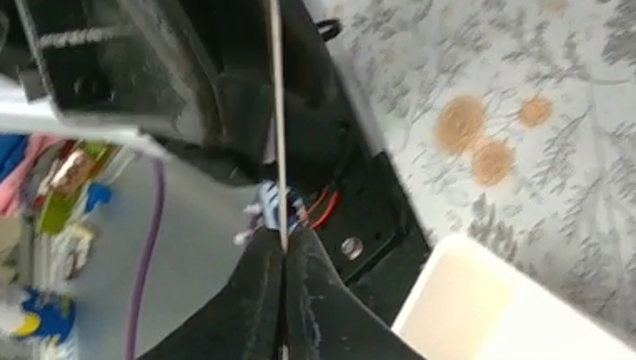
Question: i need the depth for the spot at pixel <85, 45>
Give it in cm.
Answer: 19.7

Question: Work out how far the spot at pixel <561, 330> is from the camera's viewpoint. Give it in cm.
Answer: 36.7

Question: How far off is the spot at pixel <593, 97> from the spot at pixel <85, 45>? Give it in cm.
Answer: 29.0

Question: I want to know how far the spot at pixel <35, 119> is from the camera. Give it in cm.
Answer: 47.7

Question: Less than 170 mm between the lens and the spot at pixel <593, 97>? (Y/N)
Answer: N.

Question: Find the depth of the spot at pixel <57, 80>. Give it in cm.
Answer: 19.7

